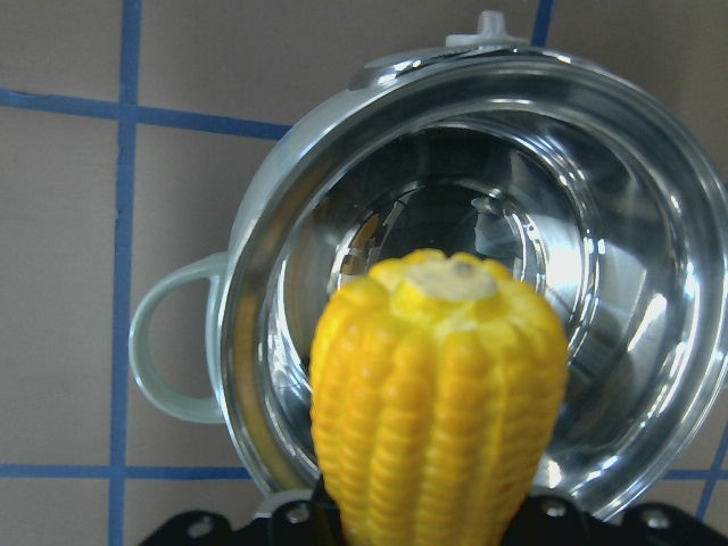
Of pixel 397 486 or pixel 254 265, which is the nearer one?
pixel 397 486

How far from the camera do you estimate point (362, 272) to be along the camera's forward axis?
0.319 m

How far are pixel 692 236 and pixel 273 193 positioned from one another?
19.8cm

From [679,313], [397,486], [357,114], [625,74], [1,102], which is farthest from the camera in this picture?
[625,74]

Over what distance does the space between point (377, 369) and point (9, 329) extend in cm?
33.3

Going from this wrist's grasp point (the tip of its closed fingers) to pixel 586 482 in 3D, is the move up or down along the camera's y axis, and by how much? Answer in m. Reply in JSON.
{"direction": "down", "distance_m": 0.053}

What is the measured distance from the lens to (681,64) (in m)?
0.348

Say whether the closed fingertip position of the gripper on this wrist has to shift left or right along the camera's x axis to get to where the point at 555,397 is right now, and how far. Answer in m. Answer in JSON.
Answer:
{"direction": "right", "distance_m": 0.020}

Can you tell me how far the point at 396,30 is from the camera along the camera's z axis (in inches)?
12.44

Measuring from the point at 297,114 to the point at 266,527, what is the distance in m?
0.260

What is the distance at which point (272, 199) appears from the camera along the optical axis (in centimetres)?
19.8

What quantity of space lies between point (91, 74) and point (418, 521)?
1.002 feet

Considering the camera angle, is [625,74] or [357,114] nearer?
[357,114]

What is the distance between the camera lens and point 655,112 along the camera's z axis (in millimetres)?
217

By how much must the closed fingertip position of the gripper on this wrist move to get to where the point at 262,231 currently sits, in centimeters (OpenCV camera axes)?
(-5.2, -7.4, 3.9)

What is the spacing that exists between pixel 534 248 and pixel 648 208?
0.255ft

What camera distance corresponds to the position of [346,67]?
318 millimetres

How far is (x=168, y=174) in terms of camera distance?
318mm

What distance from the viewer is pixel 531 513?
112mm

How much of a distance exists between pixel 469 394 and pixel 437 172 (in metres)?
0.243

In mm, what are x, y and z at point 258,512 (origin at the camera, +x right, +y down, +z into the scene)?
(-24, 52, 113)

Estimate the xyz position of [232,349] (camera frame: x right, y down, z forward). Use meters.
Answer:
(-0.055, 0.031, 0.212)

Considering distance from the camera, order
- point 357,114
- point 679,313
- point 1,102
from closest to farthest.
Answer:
1. point 357,114
2. point 679,313
3. point 1,102

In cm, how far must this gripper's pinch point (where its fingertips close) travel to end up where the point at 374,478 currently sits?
7.4

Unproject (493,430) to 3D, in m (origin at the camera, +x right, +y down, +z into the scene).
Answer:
(0.020, 0.025, 0.084)

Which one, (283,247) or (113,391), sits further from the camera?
(113,391)

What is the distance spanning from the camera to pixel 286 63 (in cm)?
31.2
